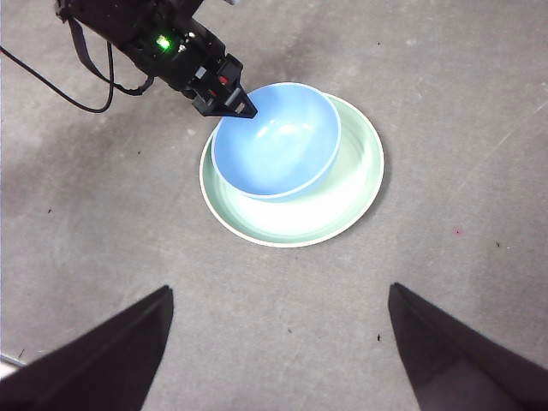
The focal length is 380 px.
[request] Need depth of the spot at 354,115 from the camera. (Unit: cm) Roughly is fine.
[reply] 44 cm
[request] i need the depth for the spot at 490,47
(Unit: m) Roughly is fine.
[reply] 0.49 m
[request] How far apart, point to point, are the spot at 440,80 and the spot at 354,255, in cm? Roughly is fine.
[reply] 25 cm
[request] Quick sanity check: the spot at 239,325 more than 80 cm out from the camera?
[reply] no
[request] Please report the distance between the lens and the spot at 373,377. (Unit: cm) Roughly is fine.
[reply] 34 cm
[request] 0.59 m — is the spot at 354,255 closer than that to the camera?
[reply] yes
